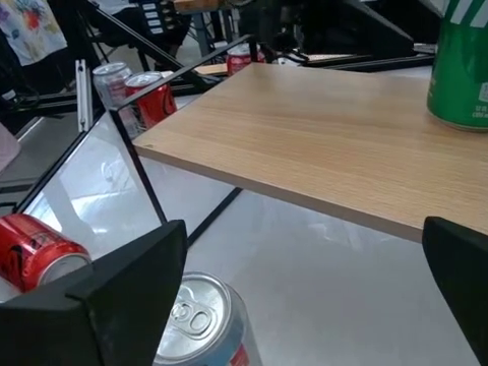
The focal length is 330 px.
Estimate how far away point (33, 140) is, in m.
2.597
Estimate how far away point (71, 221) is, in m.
0.445
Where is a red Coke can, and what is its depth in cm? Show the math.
Pixel: (23, 250)
Opposite edges: (13, 283), (47, 226)
Apparent size = √((47 - 13)² + (283 - 226)²) = 66 px
Physical size ≈ 6.2 cm
Distance from the camera = focal length × physical size / apparent size = 330 × 6.2 / 66 = 31.0 cm
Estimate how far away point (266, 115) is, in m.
0.292
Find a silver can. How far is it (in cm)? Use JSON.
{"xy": [208, 339], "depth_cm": 16.6}
